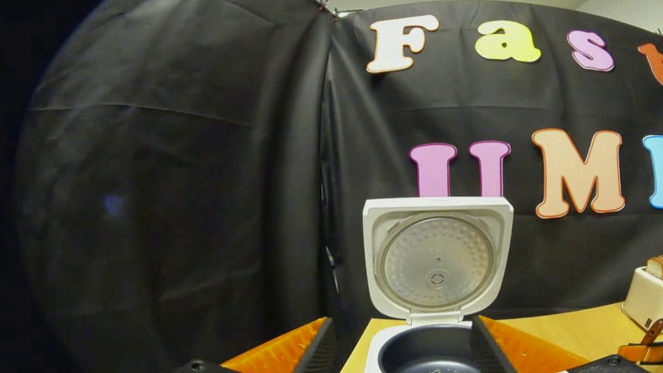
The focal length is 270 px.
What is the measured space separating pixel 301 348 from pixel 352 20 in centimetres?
131.1

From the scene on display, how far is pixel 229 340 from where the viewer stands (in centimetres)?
49.5

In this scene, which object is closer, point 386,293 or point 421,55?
point 386,293

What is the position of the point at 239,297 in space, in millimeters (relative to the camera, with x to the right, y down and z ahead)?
(-238, 292, 565)

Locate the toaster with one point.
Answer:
(657, 297)

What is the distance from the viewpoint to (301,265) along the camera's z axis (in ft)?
2.472

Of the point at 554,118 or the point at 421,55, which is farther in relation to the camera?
the point at 421,55

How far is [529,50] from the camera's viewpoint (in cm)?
63.9

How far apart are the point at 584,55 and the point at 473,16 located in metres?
0.478

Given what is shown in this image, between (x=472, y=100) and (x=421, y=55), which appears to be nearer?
(x=472, y=100)

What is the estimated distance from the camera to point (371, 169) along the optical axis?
883mm

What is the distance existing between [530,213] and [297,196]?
72.1 cm

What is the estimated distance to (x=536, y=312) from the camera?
585 millimetres

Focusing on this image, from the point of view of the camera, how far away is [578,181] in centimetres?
54.7

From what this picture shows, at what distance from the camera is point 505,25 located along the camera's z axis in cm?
68.1

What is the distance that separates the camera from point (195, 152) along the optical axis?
51.4 cm

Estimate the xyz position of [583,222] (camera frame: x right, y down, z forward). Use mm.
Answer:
(761, 118, 534)

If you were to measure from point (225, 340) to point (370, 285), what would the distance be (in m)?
0.394
